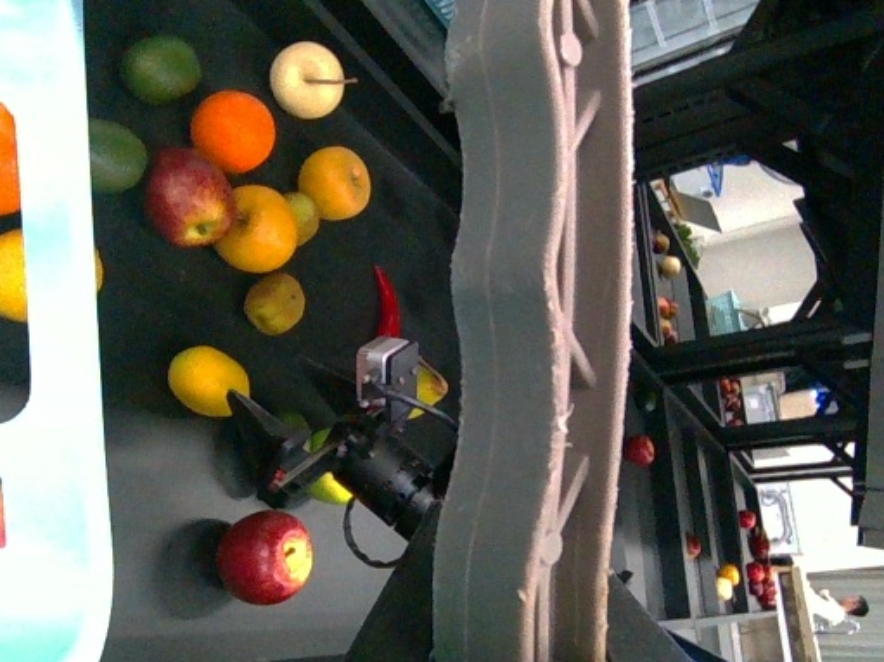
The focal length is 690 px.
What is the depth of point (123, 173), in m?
0.544
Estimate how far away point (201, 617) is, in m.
0.574
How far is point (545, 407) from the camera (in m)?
0.064
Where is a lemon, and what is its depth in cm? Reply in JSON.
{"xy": [208, 379], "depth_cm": 57.9}
